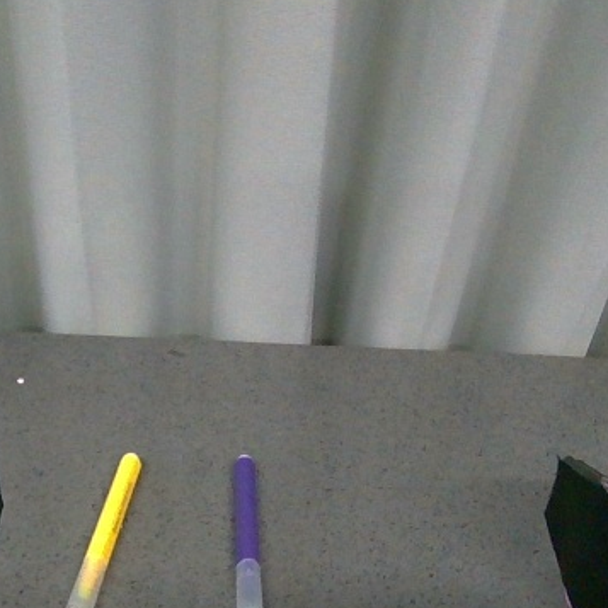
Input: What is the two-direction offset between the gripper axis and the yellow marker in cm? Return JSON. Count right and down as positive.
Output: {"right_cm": -7.3, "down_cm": 25.4}
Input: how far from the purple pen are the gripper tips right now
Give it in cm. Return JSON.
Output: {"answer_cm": 35.3}
